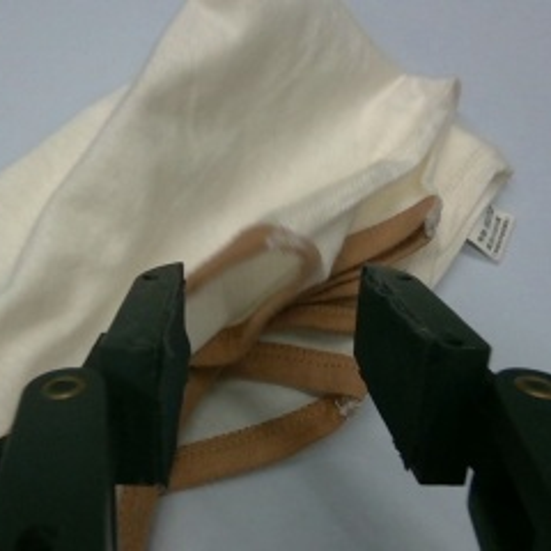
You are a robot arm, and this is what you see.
Does the small white care label located at column 490, row 235 measure less than 2.8 cm from side to side? Write 1 for yes and 0 for no.
Answer: 1
distance the cream cloth located at column 269, row 132 and the small white care label located at column 490, row 235
Measure in centimeters.
Answer: About 8.3 cm
